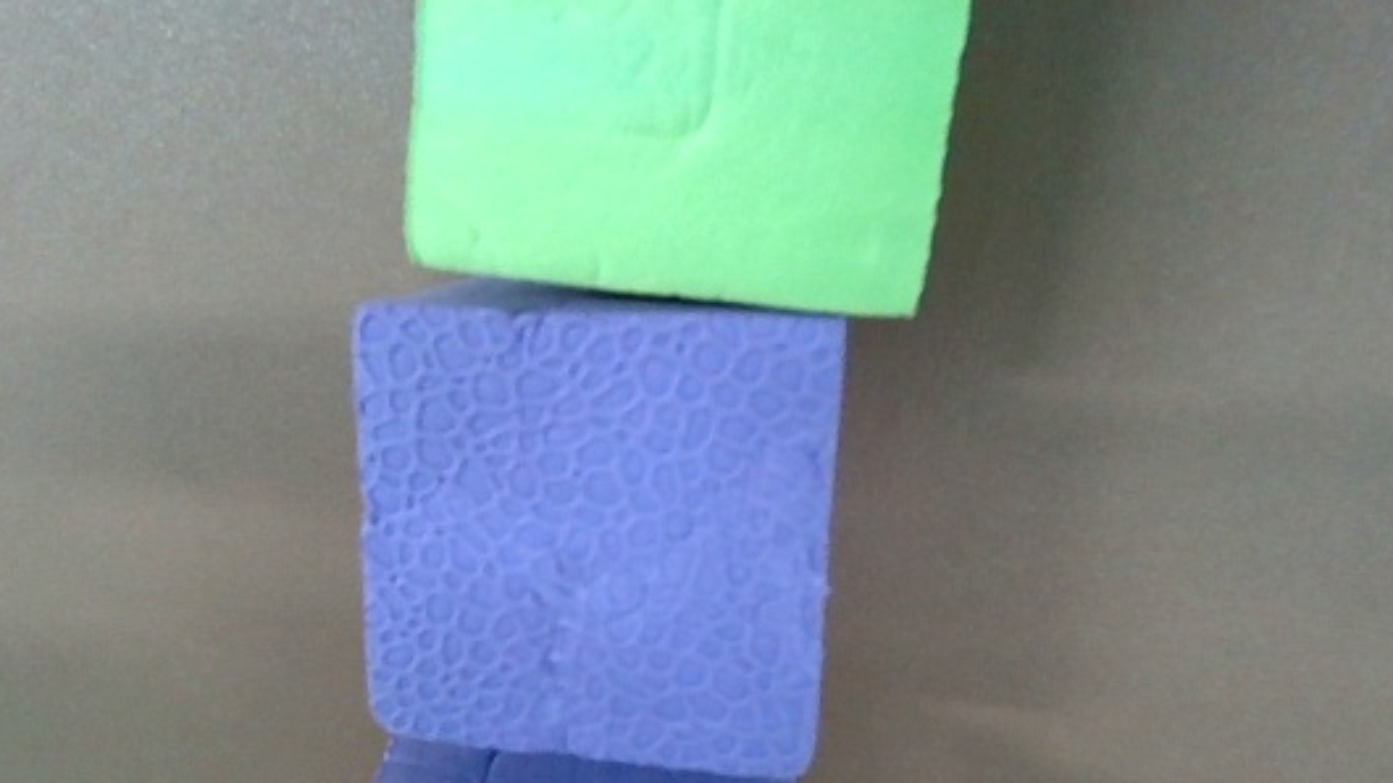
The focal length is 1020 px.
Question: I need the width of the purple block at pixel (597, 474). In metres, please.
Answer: 0.057 meters

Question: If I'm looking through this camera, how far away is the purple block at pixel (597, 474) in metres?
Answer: 0.121 meters

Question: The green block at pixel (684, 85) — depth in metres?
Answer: 0.107 meters

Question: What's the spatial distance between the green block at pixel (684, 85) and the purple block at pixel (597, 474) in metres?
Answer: 0.044 meters

